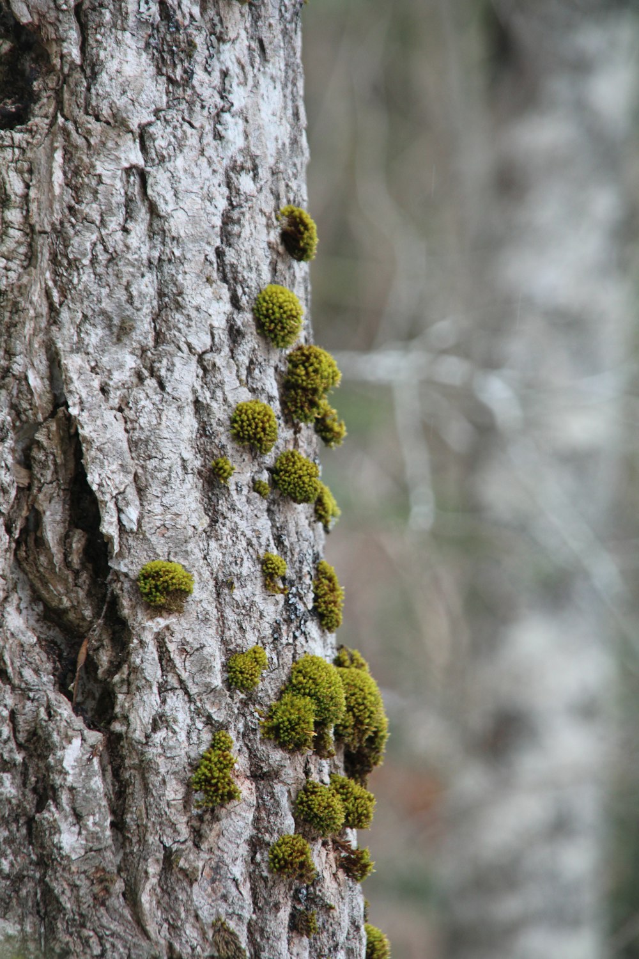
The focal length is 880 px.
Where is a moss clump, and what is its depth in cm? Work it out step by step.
Pixel: (360, 717)
Edge pixels: (354, 649), (364, 780)
Span in the image = sqrt((364 - 354)**2 + (780 - 649)**2) = 131 px
Real span ~ 5.3 cm
Distance from the camera = focal length * real span / span in the image = 880 * 5.3 / 131 = 35.6 cm
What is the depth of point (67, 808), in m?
0.298
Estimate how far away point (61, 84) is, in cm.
30.9
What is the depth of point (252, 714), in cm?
31.7
